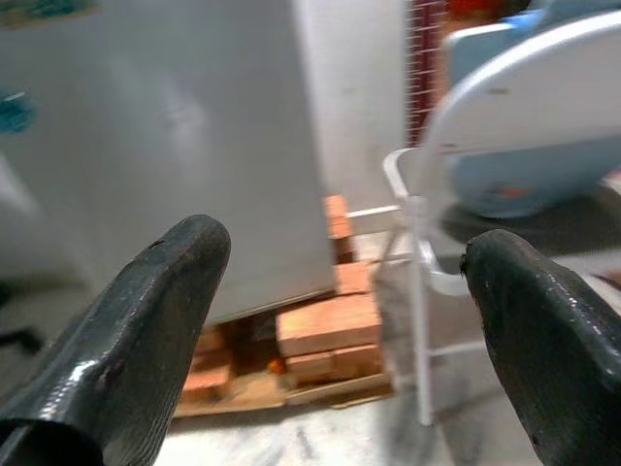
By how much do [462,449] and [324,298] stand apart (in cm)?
40.3

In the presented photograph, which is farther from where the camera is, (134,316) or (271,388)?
(271,388)

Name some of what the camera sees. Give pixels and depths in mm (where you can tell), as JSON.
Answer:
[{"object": "fridge", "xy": [195, 125]}, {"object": "bricks", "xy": [326, 336], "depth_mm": 808}]

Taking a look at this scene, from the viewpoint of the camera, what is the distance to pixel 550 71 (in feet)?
1.216

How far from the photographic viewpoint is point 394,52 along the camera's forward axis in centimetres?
93.0

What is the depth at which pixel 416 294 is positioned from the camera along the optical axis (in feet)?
2.152

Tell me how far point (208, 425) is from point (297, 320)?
312mm

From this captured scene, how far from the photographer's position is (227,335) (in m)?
0.946

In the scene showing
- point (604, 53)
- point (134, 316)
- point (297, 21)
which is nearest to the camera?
point (134, 316)

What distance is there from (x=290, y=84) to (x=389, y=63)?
48.8 cm

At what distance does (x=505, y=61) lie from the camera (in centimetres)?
37.0

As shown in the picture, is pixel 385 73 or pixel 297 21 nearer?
pixel 297 21

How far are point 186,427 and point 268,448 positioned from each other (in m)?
0.194

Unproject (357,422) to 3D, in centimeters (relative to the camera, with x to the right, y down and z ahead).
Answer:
(10.0, 41.3, 83.8)

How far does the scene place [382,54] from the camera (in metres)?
0.929

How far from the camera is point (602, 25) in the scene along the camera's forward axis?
33.7cm

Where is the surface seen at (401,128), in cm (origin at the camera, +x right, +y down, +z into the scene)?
(24.1, -26.5, 104.8)

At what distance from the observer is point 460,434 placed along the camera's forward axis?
0.801m
